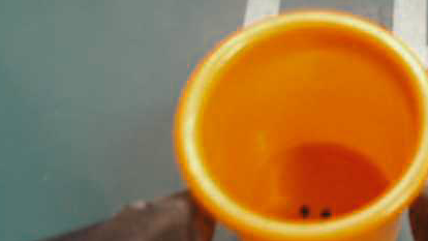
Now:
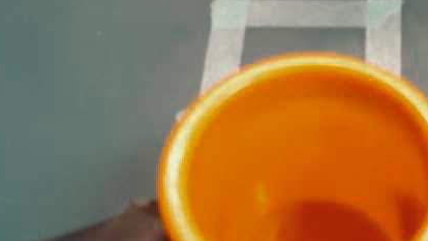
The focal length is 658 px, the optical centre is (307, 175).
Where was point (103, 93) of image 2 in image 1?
[157, 25]
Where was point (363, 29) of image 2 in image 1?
out of view
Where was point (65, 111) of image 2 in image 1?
[123, 39]
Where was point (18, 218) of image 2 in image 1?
[83, 130]
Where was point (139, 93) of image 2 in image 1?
[189, 25]
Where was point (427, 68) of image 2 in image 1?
out of view
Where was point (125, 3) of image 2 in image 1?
out of view
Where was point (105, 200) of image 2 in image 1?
[160, 116]
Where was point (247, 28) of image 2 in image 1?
out of view
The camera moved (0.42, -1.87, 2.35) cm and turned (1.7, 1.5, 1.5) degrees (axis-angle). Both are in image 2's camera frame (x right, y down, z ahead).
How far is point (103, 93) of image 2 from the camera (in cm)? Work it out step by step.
In image 1: (157, 25)
Lens distortion: small
Without the rotation = (157, 25) rotated by (-1.7, -1.5, -1.5) degrees = (136, 49)
Parallax in y = 49 - 93 = -44 px
Pixels from centre = 49 - 175 = -126 px
Depth = (focal length · move down - pixels from centre · move ahead) / parallax = (658 · (-1.87) - (-126) · 2.35) / (-44) = (-1230.46 - (-296.1)) / (-44) = -934.36 / (-44) = 21.2 cm
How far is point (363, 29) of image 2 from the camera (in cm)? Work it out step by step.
In image 1: out of view, so can't triangulate
Depth ≈ 21.7 cm
